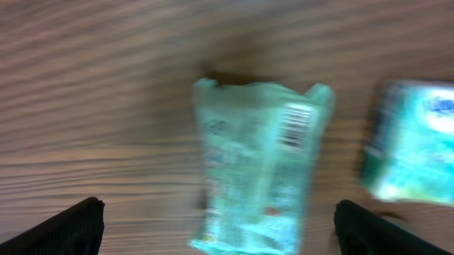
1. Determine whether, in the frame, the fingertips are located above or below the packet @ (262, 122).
Below.
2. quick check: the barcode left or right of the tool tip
Right.
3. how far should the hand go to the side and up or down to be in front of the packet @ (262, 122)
Right by 2.2 centimeters, then up by 1.6 centimeters.
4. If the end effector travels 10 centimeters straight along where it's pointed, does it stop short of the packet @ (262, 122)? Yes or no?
No.
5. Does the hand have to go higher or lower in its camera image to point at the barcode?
Up.
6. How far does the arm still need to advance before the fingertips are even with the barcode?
Roughly 5.6 centimeters.
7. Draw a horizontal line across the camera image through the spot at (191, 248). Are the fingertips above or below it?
Above.
